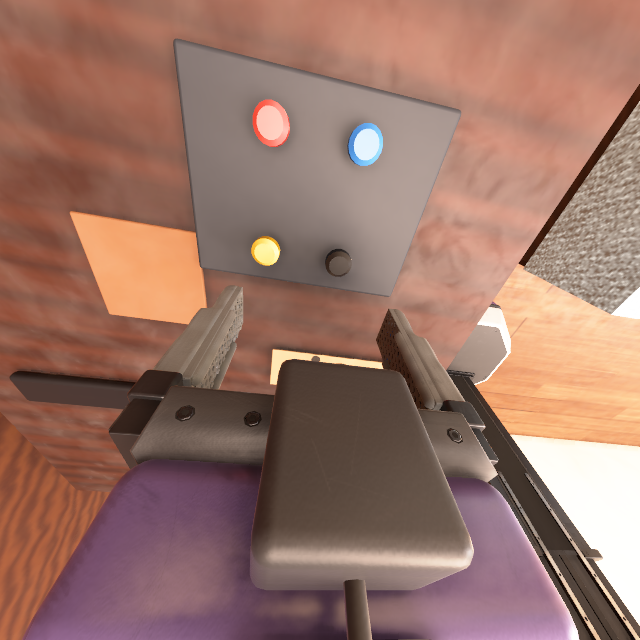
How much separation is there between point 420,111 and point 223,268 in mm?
184

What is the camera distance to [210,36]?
0.14m

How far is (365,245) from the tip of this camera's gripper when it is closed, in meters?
0.08

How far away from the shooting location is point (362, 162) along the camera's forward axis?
15.1cm

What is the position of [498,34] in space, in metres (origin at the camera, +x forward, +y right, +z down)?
(0.138, 0.106, -0.170)

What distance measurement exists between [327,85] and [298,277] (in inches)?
5.06

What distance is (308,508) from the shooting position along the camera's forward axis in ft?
0.10

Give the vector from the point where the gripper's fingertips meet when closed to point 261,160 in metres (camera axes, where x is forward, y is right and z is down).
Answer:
(0.005, -0.038, -0.109)

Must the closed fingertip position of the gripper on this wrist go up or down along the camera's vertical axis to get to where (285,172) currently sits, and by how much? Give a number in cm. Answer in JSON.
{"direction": "up", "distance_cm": 10.3}

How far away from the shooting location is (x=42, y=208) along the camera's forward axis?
0.19 metres

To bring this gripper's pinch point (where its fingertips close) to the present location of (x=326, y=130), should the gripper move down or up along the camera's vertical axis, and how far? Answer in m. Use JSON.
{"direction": "up", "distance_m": 0.123}

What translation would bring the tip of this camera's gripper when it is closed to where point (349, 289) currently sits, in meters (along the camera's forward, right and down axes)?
(0.062, 0.031, -0.026)

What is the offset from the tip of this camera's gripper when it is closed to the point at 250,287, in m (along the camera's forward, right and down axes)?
(0.070, -0.065, -0.029)

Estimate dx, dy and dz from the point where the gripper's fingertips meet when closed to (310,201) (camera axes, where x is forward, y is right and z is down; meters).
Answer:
(0.020, -0.004, -0.088)

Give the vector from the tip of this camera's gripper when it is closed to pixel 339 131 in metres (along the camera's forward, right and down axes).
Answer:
(-0.004, 0.016, -0.122)

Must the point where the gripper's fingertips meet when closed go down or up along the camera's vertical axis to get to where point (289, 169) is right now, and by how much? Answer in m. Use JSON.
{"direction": "up", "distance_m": 0.105}

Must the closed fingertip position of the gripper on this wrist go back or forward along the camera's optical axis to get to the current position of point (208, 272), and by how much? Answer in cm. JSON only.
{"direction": "forward", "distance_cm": 6.1}

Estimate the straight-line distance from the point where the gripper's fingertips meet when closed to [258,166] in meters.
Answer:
0.11

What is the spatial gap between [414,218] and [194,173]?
0.17 metres

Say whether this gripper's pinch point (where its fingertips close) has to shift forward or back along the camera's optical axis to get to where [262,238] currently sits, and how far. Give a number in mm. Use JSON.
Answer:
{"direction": "forward", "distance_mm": 21}
